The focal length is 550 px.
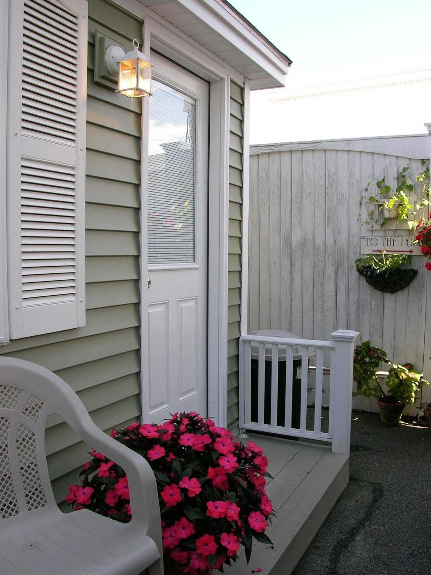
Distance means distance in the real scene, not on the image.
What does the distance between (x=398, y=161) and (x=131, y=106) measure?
2.77m

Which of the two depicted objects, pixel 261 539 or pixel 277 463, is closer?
pixel 261 539

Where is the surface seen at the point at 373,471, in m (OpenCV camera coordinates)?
(0.98, 1.14, 3.37)

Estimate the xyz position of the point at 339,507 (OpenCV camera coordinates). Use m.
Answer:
(0.65, 1.16, 2.87)

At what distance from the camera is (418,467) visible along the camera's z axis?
136 inches

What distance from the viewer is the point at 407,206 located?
4.35m

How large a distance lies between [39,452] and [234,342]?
6.07 feet

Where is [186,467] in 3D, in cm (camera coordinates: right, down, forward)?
(-9, 57, 172)

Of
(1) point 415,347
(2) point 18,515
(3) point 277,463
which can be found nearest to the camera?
(2) point 18,515

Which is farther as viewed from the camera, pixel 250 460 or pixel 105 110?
pixel 105 110

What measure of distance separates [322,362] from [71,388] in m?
1.84

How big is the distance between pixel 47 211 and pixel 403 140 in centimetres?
334

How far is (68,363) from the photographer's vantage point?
2097mm

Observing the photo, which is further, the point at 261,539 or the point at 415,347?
the point at 415,347

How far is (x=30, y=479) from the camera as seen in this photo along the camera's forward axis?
176 cm

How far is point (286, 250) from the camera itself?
16.1 feet

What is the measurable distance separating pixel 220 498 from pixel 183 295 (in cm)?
151

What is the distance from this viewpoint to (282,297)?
4.95 metres

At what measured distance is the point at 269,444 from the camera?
3.21 metres

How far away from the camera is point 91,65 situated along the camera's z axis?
2.19m

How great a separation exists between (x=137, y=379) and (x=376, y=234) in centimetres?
279

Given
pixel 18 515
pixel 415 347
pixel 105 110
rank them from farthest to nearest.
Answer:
pixel 415 347, pixel 105 110, pixel 18 515

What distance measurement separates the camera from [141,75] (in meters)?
2.20
